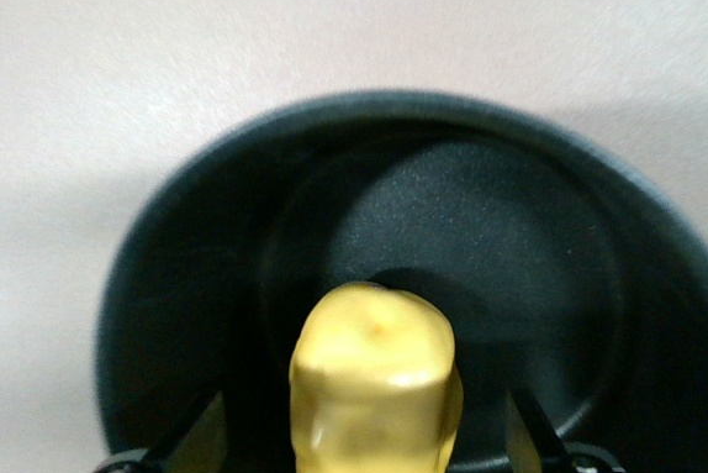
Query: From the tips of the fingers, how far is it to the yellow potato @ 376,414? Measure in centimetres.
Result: 1.7 centimetres
